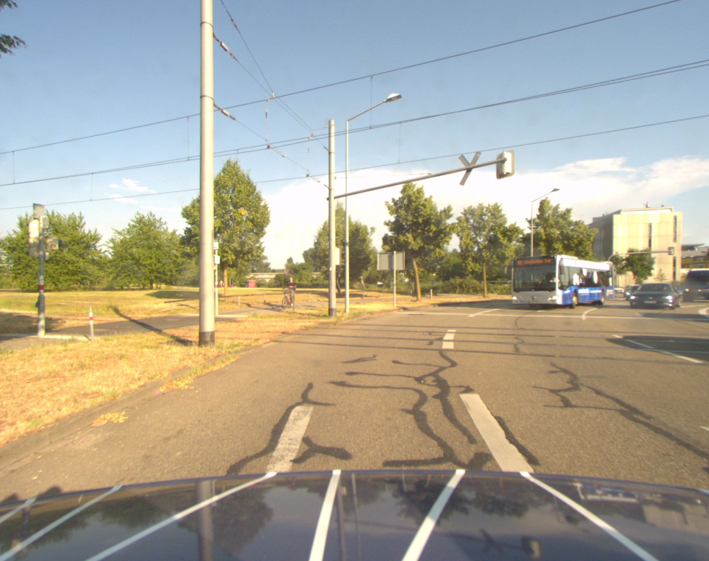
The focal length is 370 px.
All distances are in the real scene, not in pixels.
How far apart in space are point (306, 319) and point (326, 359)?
859 centimetres

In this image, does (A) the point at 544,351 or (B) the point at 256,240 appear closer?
(A) the point at 544,351

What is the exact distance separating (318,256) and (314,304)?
35.2ft

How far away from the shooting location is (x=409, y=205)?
89.0ft

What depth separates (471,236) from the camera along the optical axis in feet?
110

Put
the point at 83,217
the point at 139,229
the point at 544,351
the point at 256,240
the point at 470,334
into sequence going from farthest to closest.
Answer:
the point at 139,229, the point at 83,217, the point at 256,240, the point at 470,334, the point at 544,351

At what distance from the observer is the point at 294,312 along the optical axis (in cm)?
1991

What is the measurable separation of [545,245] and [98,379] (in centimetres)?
4345

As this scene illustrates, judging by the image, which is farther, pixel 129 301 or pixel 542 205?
pixel 542 205

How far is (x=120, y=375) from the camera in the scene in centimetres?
596

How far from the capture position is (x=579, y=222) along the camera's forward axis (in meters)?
37.7

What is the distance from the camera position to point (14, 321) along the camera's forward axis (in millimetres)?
15378

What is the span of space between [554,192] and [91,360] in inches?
1481

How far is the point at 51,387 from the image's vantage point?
5.41 meters

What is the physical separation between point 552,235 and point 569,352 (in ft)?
107

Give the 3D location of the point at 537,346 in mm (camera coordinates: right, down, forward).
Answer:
(4646, 1700, 9568)

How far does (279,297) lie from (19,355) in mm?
22869

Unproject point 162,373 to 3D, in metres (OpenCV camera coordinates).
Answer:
(-3.31, 1.60, 6.09)

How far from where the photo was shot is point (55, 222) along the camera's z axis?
39.9 metres

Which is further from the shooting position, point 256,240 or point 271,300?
point 271,300

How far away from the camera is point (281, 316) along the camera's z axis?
57.0 ft

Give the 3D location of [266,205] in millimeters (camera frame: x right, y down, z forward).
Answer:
(-6146, -5105, 25024)

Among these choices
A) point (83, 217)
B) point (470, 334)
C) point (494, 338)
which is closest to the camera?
point (494, 338)
